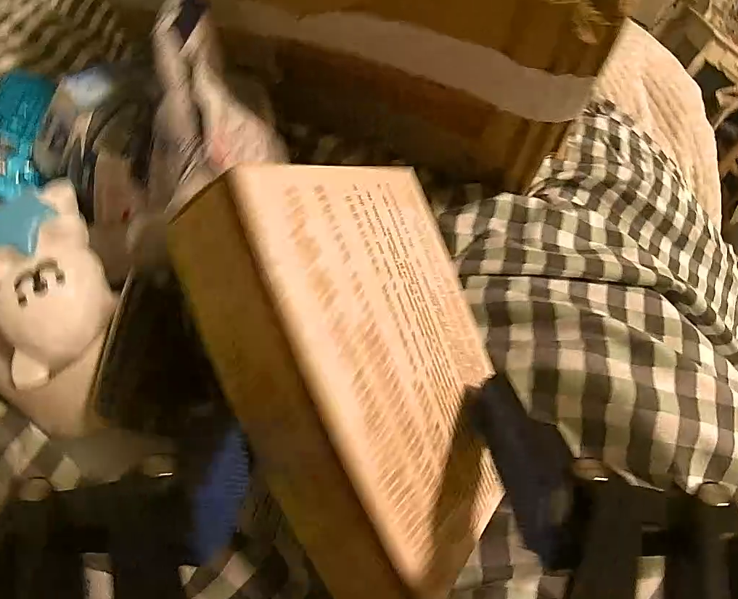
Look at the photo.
1. For this image, is the camera closer to point (446, 176) or not, when compared with point (357, 333)?
no
2. Estimate the real-world distance between point (411, 558) and point (446, 176). (in centimetres)
roughly 18.4 centimeters
3. Between point (357, 333) and point (555, 99), what's the distance? (in centimetres)
roughly 13.1 centimeters
4. Give me the direct distance from point (330, 424) to point (17, 381). (in centimetres)
roughly 10.7 centimeters
5. Is point (88, 198) set back farther from the camera than point (17, 381)?
yes
